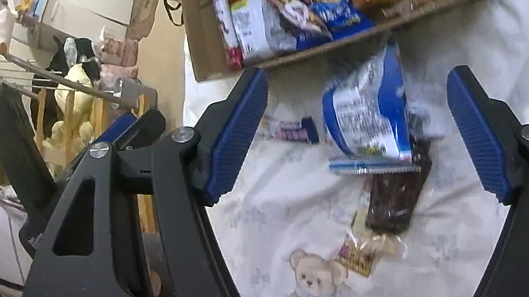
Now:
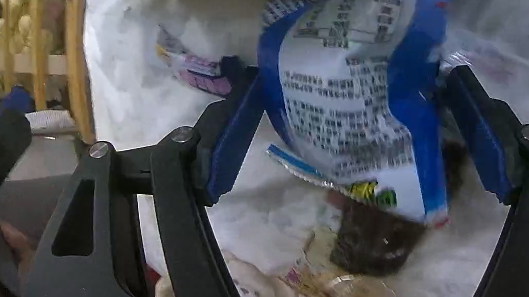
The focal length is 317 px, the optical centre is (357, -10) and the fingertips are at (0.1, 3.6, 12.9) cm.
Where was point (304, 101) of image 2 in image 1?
[345, 113]
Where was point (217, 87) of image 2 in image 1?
[299, 135]
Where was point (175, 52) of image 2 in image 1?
[272, 120]
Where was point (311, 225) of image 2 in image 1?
[354, 210]
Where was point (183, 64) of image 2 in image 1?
[278, 127]
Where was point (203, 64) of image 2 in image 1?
[291, 124]
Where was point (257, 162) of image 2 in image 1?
[324, 175]
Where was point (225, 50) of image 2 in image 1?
[303, 114]
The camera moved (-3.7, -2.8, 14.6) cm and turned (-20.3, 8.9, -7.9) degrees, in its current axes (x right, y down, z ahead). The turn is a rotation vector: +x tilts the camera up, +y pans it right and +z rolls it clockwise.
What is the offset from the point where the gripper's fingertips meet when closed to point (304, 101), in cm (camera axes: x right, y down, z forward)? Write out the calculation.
Same point in image 1: (345, 113)
Lens distortion: too large to triangulate
Estimated depth ≈ 8.6 cm
Right of the camera ≈ -1.5 cm
Down from the camera ≈ 3.2 cm
Offset = (right, down, depth) - fingertips = (-1.5, 3.2, 8.6) - (0.1, 3.6, 12.9) = (-1.6, -0.4, -4.3) cm
If I closed now, would that point be between the fingertips? maybe
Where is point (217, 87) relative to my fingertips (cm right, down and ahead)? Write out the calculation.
Same point in image 1: (299, 135)
Lens distortion: too large to triangulate
Estimated depth ≈ 15.7 cm
Right of the camera ≈ -7.7 cm
Down from the camera ≈ 5.4 cm
Offset = (right, down, depth) - fingertips = (-7.7, 5.4, 15.7) - (0.1, 3.6, 12.9) = (-7.8, 1.8, 2.8) cm
If I closed now, would that point be between the fingertips? no
